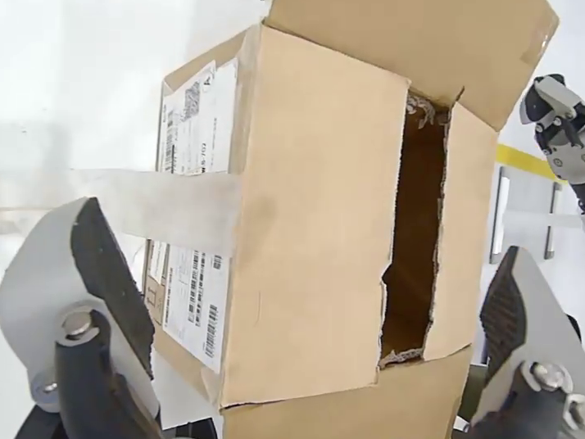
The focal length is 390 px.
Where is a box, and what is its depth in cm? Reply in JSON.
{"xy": [358, 115], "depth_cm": 28.3}
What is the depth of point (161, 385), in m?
0.375
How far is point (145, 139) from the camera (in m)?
0.349
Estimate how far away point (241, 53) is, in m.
0.241
